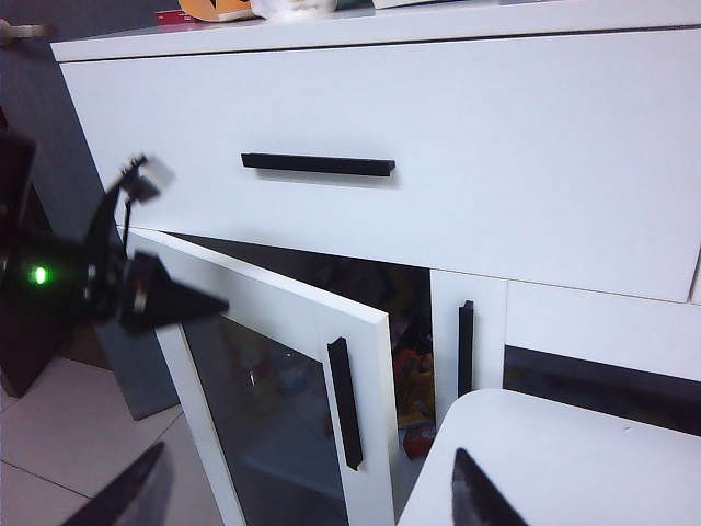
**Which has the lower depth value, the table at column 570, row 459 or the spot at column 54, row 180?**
the table at column 570, row 459

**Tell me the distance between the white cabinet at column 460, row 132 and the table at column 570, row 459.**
26.8 cm

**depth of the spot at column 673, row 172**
33.0 cm

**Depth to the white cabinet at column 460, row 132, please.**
37.7 cm

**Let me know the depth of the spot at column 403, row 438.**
75.8 cm

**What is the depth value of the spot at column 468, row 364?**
46.9 cm

